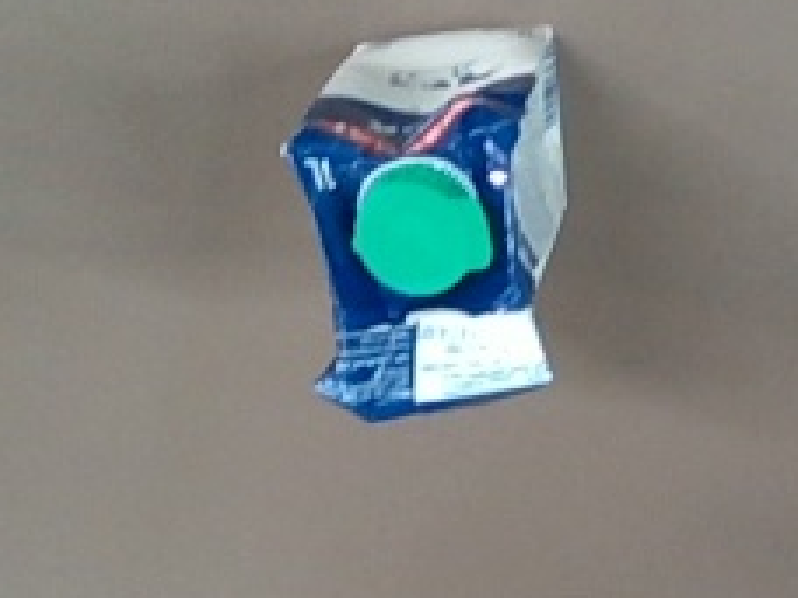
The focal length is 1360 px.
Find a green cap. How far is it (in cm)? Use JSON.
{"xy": [425, 225], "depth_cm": 33.8}
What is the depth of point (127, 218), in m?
0.538
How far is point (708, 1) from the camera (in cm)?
50.6
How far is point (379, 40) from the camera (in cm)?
51.1
